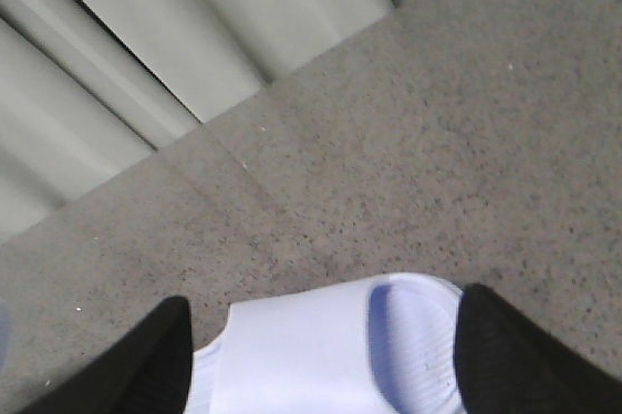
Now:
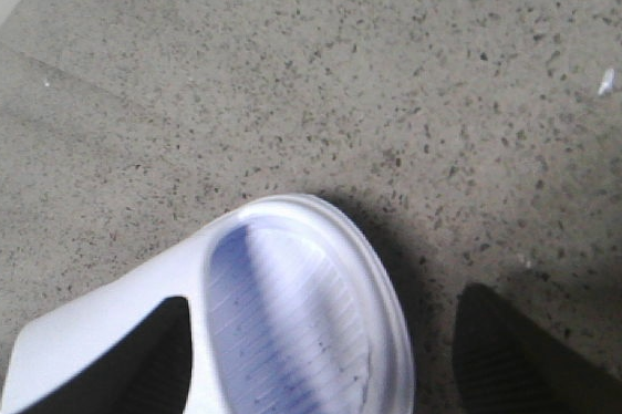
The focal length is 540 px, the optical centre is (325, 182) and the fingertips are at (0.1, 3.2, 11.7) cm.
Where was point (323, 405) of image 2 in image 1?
[421, 399]
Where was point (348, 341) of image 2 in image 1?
[447, 364]
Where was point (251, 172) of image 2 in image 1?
[393, 259]
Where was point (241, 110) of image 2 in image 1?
[395, 219]
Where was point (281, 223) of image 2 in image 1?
[419, 288]
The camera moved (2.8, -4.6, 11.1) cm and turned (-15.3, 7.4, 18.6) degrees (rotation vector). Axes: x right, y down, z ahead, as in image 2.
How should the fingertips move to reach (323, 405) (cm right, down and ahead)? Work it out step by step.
In image 1: (421, 399)
Lens distortion: small
Without the rotation = (421, 399) rotated by (15.3, -7.4, -18.6) degrees = (384, 217)
Parallax in y = 217 − 405 = -188 px
Pixels from centre = 217 − 182 = 35 px
Depth = (focal length × move down − pixels from centre × move ahead) / parallax = (540 × (-4.6) − 35 × 11.1) / (-188) = (-2484 − 388.5) / (-188) = -2872.5 / (-188) = 15.3 cm
Right of the camera = (x − centre x) × depth / focal length = (323 − 325) × 15.3 / 540 = -0.1 cm
Down from the camera = (y − centre y) × depth / focal length = (405 − 182) × 15.3 / 540 = 6.3 cm
Offset = (right, down, depth) − fingertips = (-0.1, 6.3, 15.3) − (0.1, 3.2, 11.7) = (-0.2, 3.1, 3.6) cm
Would closing now pinch that exact spot? no
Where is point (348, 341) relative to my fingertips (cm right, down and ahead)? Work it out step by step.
In image 1: (447, 364)
Lens distortion: small
Without the rotation = (447, 364) rotated by (15.3, -7.4, -18.6) degrees = (398, 179)
Parallax in y = 179 − 341 = -162 px
Pixels from centre = 179 − 182 = -3 px
Depth = (focal length × move down − pixels from centre × move ahead) / parallax = (540 × (-4.6) − (-3) × 11.1) / (-162) = (-2484 − (-33.3)) / (-162) = -2450.7 / (-162) = 15.1 cm
Right of the camera = (x − centre x) × depth / focal length = (348 − 325) × 15.1 / 540 = 0.6 cm
Down from the camera = (y − centre y) × depth / focal length = (341 − 182) × 15.1 / 540 = 4.4 cm
Offset = (right, down, depth) − fingertips = (0.6, 4.4, 15.1) − (0.1, 3.2, 11.7) = (0.5, 1.2, 3.4) cm
Would closing now pinch that exact spot? no
